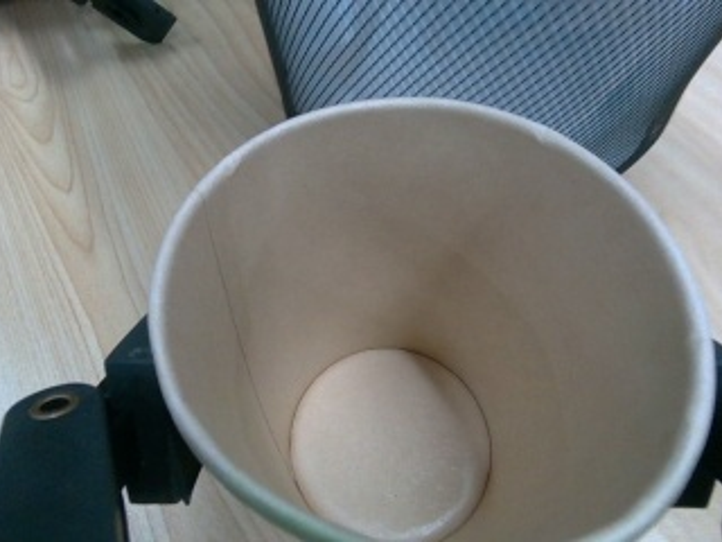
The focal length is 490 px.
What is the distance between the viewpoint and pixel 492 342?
13.6 centimetres

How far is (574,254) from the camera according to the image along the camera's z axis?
8.9 centimetres

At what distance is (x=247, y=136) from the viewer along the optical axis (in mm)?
253

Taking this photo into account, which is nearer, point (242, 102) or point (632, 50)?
point (632, 50)

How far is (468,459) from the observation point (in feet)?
0.49

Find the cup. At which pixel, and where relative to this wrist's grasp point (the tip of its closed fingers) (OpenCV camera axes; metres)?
(416, 339), offset (0.012, 0.017, 0.054)

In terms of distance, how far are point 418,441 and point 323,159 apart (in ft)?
0.34

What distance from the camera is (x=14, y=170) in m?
0.25

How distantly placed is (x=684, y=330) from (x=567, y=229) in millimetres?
26

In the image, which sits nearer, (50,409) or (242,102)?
(50,409)

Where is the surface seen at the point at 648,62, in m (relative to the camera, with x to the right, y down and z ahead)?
(0.096, -0.070, 0.165)

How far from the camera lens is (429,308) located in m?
0.15

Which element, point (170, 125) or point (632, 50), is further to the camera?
point (170, 125)

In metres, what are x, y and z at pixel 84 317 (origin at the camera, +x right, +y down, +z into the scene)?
(-0.119, 0.020, 0.207)

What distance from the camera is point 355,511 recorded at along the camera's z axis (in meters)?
0.14

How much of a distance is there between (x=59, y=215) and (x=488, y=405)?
0.21 metres

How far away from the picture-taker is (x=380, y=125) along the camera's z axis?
0.292 feet

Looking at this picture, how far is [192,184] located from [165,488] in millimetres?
191
